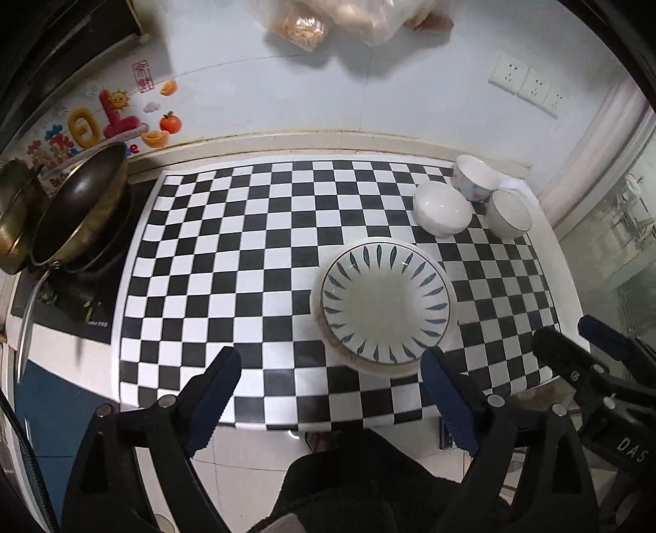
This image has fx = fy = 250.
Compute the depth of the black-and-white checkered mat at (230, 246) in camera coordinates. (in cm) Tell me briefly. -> Close to 41.6 cm.
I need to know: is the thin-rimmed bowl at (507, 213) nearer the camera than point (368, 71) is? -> No.
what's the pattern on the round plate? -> ring of blue leaf-shaped strokes
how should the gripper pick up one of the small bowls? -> Pinch it gently by the rim and keep it clear of the neighbouring bowls.
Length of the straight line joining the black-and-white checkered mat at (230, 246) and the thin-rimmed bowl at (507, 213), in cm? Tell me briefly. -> Estimated: 58.4 cm.
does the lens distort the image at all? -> Yes, it's a wide-angle view with visible curving and dark corners.
